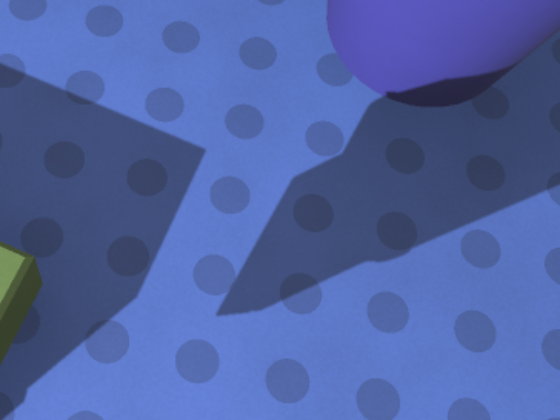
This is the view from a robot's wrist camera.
Prompt: Estimate depth: the spot at pixel x=333, y=210. No need to be exact. Write numbers in words.
Response: eight inches

Prompt: Camera-to-spot at pixel x=416, y=159 range? No need to be exact. Write numbers in words.
Response: eight inches

Prompt: What depth does the camera see the spot at pixel x=322, y=323 at? No need to be exact. Write numbers in words.
Response: eight inches

Prompt: what is distance of the spot at pixel x=194, y=317 to the camera
No need to be exact. Write numbers in words.
Response: seven inches

Prompt: How far does the camera sit from the spot at pixel x=254, y=259? No need to be exact. Write numbers in words.
Response: eight inches

Prompt: How far does the camera sit from the spot at pixel x=210, y=274? No need to be exact. Write numbers in words.
Response: eight inches

